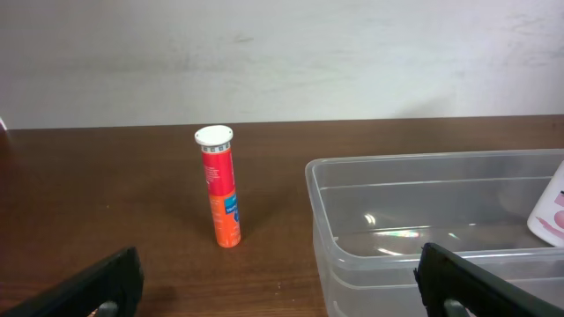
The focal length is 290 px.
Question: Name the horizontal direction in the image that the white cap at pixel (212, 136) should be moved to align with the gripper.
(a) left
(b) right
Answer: b

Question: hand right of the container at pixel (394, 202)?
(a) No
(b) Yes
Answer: a

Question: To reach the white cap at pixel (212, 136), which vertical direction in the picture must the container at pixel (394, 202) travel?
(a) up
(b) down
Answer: a

